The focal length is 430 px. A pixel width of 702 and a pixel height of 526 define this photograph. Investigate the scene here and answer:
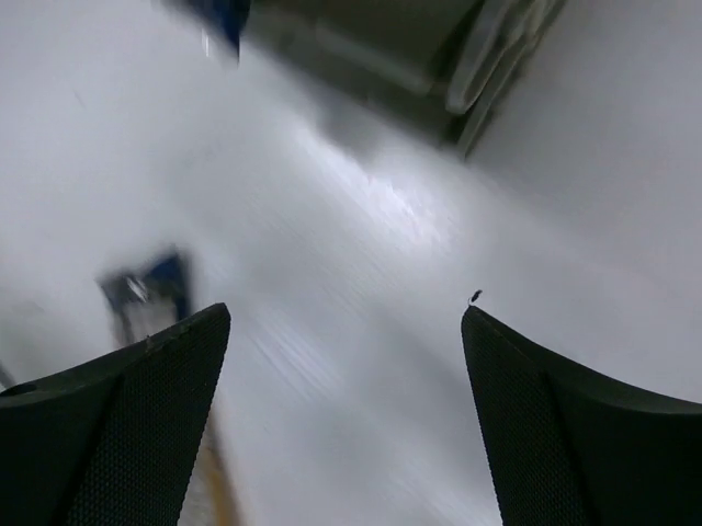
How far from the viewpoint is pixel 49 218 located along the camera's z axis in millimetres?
412

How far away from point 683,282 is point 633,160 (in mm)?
82

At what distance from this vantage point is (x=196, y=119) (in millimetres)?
365

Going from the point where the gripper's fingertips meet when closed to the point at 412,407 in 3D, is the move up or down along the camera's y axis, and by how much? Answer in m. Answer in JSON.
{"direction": "down", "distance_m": 0.087}

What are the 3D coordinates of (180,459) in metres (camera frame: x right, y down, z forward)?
(-0.048, 0.053, 0.114)

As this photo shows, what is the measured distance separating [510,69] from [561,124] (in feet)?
0.17

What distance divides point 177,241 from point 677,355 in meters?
0.38

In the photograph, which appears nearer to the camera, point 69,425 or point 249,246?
point 69,425

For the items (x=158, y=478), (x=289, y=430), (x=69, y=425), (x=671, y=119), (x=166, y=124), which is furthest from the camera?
(x=166, y=124)

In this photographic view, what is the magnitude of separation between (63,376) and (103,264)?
1.157ft

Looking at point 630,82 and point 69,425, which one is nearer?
point 69,425

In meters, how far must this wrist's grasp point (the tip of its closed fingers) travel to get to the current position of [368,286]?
0.17

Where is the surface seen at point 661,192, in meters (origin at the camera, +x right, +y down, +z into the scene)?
(0.189, -0.042, 0.267)

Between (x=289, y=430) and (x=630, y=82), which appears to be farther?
(x=289, y=430)

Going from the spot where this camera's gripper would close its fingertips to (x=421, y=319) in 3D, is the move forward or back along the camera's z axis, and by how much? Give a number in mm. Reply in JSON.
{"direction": "forward", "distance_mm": 159}

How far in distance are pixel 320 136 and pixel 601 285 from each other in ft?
0.73

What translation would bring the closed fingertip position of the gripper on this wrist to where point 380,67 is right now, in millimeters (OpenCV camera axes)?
(15, -108, 48)

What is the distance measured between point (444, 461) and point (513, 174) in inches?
8.10

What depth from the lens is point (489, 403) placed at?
0.12 meters

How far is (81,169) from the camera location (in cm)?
40.1

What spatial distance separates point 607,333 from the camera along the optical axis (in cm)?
27.4

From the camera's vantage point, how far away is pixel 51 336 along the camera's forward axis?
410mm

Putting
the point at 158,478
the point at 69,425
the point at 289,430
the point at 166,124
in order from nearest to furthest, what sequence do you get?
the point at 69,425, the point at 158,478, the point at 289,430, the point at 166,124

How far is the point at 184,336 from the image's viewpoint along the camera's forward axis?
116 mm

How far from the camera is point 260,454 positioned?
0.34m

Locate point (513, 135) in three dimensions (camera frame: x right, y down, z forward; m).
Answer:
(0.104, -0.085, 0.292)

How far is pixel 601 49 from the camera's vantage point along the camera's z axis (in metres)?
0.28
